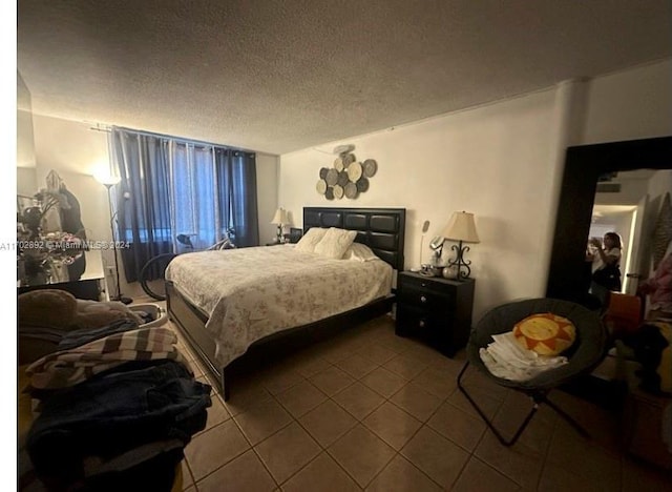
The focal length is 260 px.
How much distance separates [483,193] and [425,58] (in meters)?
1.34

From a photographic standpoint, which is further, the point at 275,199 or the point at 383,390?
the point at 275,199

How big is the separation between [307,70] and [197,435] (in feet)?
8.24

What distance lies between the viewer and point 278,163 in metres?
5.07

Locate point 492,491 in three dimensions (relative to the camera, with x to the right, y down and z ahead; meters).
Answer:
(0.76, 1.19, 1.25)

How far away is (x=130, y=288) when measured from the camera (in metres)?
3.67

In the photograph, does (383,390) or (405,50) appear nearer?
(405,50)

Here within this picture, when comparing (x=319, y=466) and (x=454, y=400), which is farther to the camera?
(x=454, y=400)

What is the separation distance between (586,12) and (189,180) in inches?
177

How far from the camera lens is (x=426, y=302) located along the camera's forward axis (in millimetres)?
2510

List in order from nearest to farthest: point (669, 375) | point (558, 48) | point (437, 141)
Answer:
point (669, 375), point (558, 48), point (437, 141)

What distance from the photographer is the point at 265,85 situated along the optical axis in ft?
6.98

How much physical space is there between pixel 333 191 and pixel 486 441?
10.7 feet

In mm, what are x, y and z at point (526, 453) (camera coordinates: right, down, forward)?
(1069, 1164, 1447)

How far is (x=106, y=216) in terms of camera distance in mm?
3457

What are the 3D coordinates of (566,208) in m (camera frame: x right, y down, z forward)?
(1.79, -0.29, 2.00)

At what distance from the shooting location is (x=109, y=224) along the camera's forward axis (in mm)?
3479

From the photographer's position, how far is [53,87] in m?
2.21

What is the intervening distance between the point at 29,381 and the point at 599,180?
311cm

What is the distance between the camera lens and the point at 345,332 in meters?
2.84

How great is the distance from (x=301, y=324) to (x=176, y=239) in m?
2.86

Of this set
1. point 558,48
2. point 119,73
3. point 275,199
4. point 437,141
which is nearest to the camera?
point 558,48

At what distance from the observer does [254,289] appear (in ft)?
6.42
